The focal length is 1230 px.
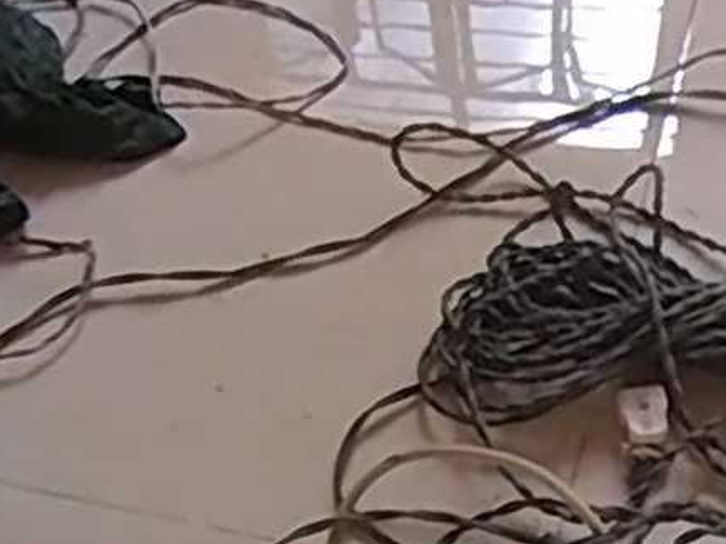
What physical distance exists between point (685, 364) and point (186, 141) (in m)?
0.464

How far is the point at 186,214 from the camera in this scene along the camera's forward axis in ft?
3.227

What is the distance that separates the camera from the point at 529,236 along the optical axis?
87.8cm

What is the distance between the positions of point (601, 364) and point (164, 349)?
1.046ft

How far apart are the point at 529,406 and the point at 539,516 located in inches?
3.11

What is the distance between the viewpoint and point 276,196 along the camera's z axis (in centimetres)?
98.5

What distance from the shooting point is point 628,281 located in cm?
83.6

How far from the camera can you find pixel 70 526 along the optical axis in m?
0.826

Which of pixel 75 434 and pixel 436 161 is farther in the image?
pixel 436 161

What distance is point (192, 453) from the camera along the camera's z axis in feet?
2.760

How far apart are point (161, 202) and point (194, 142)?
6.7 centimetres

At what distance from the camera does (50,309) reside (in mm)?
946

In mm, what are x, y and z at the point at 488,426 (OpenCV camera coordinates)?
(83, 102, 803)

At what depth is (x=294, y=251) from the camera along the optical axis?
37.09 inches

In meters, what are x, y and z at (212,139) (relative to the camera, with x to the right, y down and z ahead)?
(-0.121, -0.106, 1.037)

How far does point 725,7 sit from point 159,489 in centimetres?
63.8

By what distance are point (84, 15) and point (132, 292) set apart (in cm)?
33.0

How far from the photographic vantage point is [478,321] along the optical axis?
0.837 metres

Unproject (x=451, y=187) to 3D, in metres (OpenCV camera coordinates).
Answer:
(0.068, -0.064, 0.949)

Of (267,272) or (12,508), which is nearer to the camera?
(12,508)
